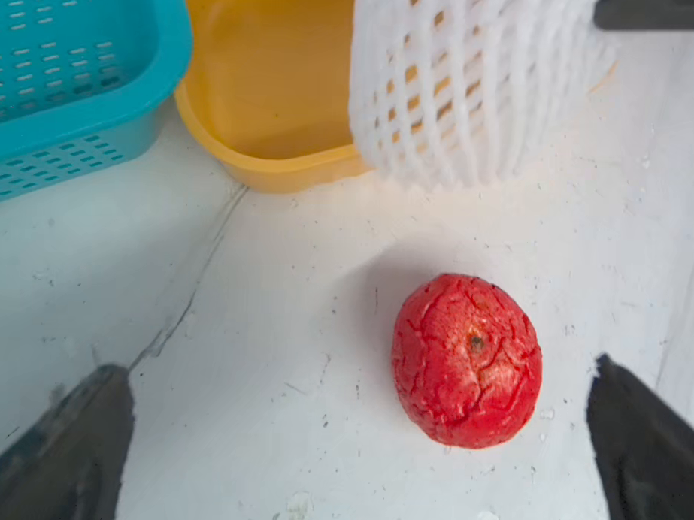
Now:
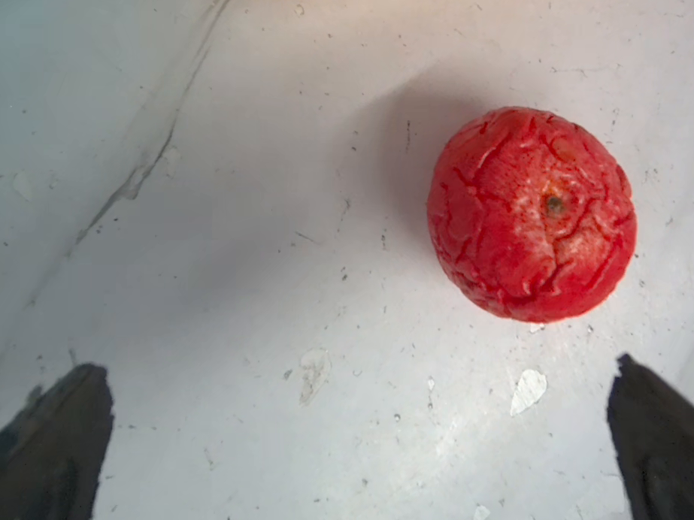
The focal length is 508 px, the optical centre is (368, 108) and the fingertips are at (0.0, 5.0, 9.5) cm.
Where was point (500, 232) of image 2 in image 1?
[439, 364]
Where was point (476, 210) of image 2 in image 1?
[421, 348]
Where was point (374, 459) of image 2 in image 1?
out of view
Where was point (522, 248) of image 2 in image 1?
[455, 376]
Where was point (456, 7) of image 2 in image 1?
[410, 199]
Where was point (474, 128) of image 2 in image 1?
[421, 289]
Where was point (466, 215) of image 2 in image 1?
[415, 354]
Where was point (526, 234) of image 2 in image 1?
[456, 364]
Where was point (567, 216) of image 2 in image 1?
[486, 351]
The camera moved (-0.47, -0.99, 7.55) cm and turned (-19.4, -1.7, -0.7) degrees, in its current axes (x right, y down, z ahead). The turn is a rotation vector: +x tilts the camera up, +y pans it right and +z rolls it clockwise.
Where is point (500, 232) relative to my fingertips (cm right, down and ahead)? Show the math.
Same point in image 1: (439, 364)
Lens distortion: small, but non-square pixels can throw off triangulation
Depth ≈ 14.8 cm
Right of the camera ≈ 3.9 cm
Down from the camera ≈ 3.4 cm
From the fingertips = (right, down, depth) - fingertips = (3.9, 3.4, 14.8) - (0.0, 5.0, 9.5) = (3.9, -1.6, 5.3) cm
Would closing now pinch that exact spot? no
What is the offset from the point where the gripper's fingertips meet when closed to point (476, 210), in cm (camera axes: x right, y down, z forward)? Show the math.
Same point in image 1: (421, 348)
Lens distortion: small, but non-square pixels can throw off triangulation
Depth ≈ 15.3 cm
Right of the camera ≈ 3.3 cm
Down from the camera ≈ 2.9 cm
From the fingertips = (right, down, depth) - fingertips = (3.3, 2.9, 15.3) - (0.0, 5.0, 9.5) = (3.3, -2.1, 5.8) cm
Would closing now pinch that exact spot? no
